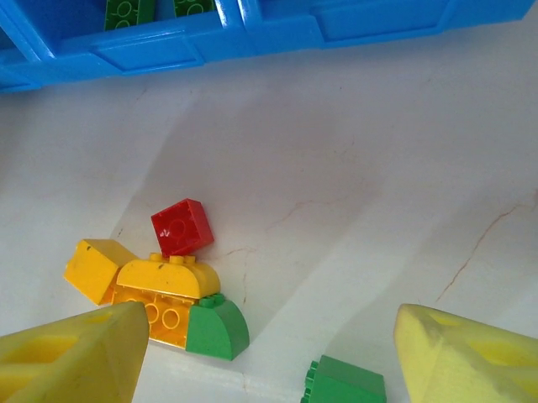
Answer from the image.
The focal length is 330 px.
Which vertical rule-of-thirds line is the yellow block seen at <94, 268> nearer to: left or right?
Left
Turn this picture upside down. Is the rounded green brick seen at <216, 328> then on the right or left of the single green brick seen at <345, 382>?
Right
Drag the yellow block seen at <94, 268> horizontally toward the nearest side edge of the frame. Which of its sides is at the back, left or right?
Right
